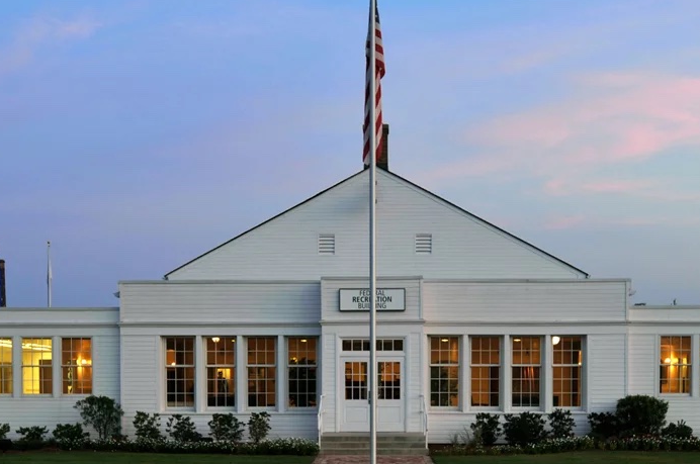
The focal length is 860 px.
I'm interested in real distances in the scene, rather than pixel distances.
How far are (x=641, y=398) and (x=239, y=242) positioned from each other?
42.6ft

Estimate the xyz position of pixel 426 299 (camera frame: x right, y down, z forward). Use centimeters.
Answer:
(228, 202, 2556)

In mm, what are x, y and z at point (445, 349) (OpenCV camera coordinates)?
(2850, 3498, 25565)

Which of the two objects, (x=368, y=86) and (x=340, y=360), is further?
(x=340, y=360)

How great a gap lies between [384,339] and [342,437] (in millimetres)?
2990

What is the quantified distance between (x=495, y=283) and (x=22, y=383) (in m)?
14.5

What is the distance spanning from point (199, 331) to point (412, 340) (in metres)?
6.39

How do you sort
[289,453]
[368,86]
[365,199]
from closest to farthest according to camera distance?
[368,86] < [289,453] < [365,199]

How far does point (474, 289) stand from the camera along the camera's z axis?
25.5m

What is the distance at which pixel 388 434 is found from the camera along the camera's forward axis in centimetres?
2392

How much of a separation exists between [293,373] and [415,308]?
4.21m

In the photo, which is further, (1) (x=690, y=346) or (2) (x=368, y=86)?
(1) (x=690, y=346)

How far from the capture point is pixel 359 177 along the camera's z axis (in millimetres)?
27285

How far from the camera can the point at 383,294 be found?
24499 mm

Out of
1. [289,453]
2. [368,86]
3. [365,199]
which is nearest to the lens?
[368,86]

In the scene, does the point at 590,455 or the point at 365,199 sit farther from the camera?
the point at 365,199

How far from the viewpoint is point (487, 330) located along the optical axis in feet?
83.0

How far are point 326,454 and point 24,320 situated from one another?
34.1 feet

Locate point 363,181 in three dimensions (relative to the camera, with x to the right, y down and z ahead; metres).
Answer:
(0.44, -1.59, 27.19)

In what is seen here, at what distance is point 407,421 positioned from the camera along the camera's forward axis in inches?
947

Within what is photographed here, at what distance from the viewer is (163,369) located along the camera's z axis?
85.0 feet

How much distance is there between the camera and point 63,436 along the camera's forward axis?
81.1ft

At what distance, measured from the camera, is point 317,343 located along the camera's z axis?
25.6 metres
